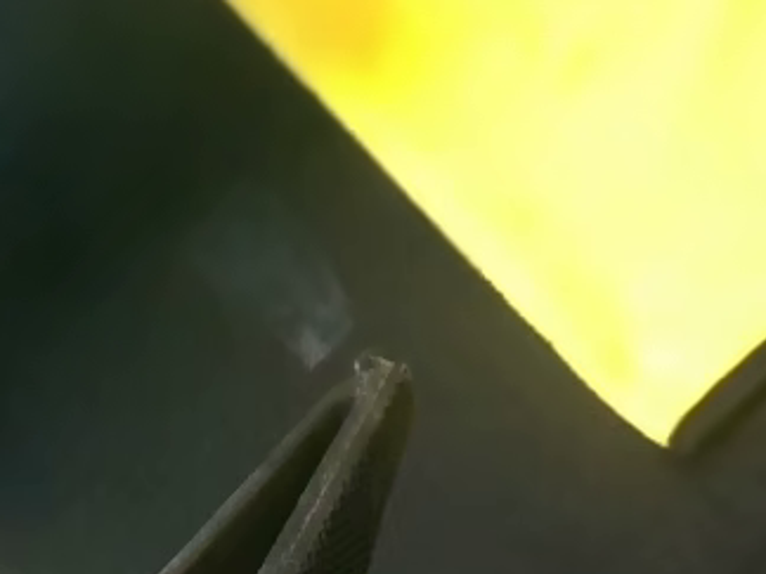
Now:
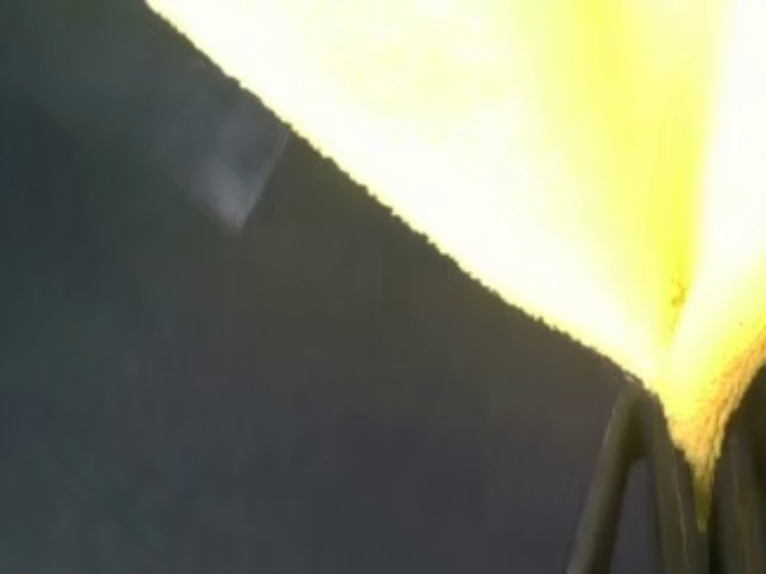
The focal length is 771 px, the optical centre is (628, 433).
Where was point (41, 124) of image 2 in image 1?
[201, 287]
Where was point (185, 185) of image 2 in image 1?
[282, 338]
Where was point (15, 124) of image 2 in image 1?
[184, 284]
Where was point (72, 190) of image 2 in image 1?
[205, 328]
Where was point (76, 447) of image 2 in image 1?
[139, 499]
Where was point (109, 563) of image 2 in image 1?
out of view
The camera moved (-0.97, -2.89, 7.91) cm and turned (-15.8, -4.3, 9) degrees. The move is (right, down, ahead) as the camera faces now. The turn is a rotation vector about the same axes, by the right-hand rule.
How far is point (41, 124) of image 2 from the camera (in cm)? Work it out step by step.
Match in image 1: (201, 287)
Lens distortion: too large to triangulate
Estimated depth ≈ 15.3 cm
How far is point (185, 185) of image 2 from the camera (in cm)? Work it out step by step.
Match in image 1: (282, 338)
Lens distortion: small
With the camera's turn undone = (282, 338) rotated by (15.8, 4.3, -9) degrees = (302, 171)
Shift in x = 302 - 185 = 117 px
Pixels from centre = 302 - 628 = -326 px
Depth = (focal length · move right - pixels from centre · move ahead) / shift = (771 · (-0.97) - (-326) · 7.91) / 117 = (-747.87 - (-2578.66)) / 117 = 1830.79 / 117 = 15.6 cm
